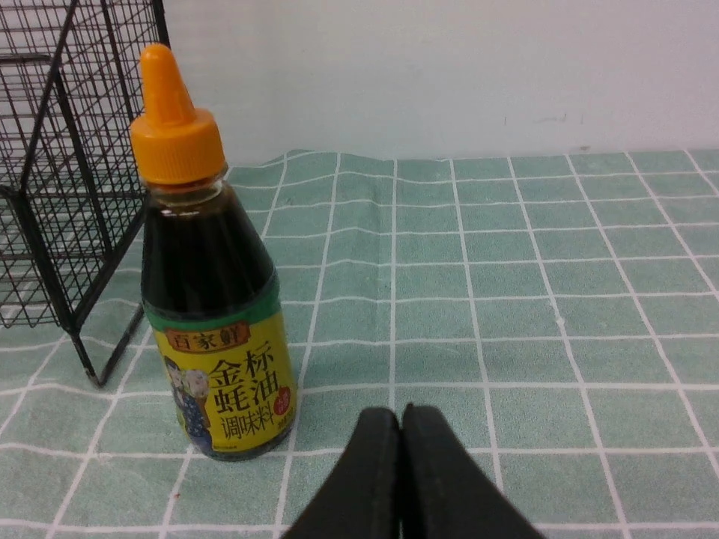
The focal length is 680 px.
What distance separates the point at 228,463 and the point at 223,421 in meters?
0.032

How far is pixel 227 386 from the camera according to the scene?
0.290 metres

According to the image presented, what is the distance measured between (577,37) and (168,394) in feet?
1.349

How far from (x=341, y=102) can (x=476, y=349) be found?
0.900 feet

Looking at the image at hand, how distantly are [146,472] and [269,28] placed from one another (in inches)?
13.93

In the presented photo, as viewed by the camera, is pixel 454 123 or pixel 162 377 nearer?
pixel 162 377

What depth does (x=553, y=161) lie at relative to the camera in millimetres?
585

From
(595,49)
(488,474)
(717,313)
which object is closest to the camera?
(488,474)

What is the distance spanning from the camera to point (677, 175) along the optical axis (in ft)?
1.823

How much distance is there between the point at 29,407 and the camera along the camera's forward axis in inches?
14.22

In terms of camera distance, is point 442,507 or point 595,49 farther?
point 595,49

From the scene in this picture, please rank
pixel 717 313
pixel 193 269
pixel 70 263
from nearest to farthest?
pixel 193 269 < pixel 717 313 < pixel 70 263

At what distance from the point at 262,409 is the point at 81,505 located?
3.61 inches

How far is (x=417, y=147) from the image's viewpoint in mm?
591

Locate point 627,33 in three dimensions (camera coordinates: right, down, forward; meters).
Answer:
(0.212, -0.187, 0.538)

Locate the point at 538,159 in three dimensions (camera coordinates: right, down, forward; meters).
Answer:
(0.155, -0.096, 0.588)

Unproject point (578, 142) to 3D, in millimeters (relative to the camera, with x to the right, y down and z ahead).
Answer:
(191, -111, 590)

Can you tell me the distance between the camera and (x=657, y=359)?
1.216 feet

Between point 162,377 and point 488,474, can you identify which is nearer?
point 488,474

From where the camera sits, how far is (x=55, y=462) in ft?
1.080

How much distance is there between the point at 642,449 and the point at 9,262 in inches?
16.45

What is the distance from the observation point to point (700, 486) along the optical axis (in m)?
0.299

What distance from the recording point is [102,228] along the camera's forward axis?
15.46 inches
